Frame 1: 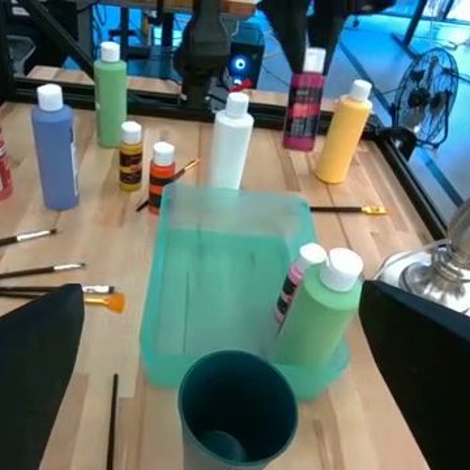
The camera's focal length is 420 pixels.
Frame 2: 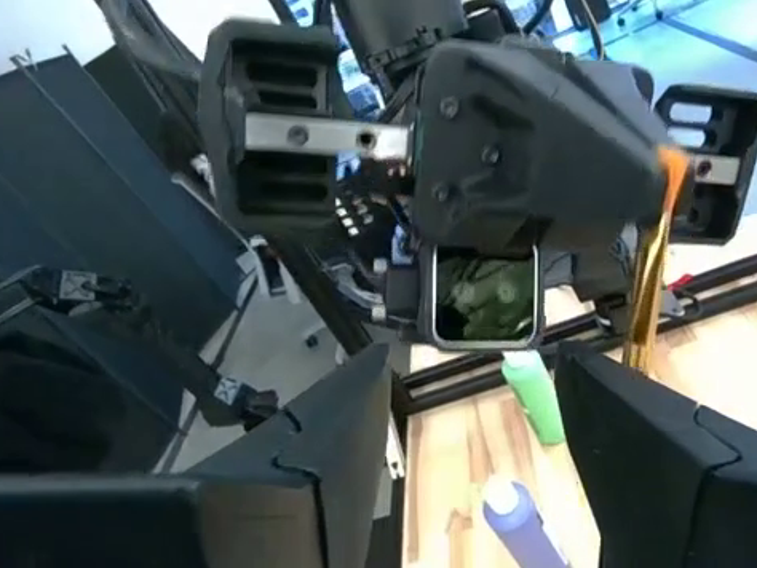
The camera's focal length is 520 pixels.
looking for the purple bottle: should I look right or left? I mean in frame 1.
left

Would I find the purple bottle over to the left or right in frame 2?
right

